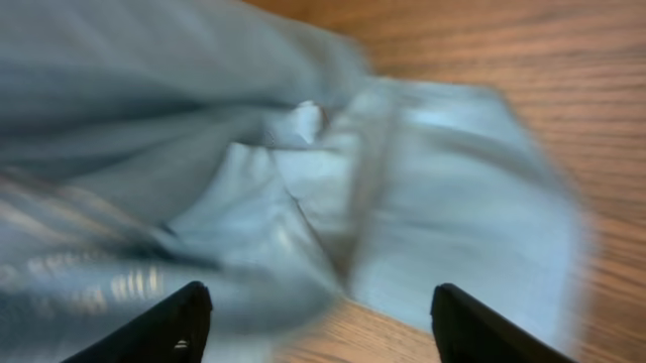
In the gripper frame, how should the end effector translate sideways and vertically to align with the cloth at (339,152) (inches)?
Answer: Move 0.6 inches to the right and 0.9 inches down.
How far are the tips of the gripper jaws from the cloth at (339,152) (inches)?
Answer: Around 7.4 inches to the cloth at (339,152).
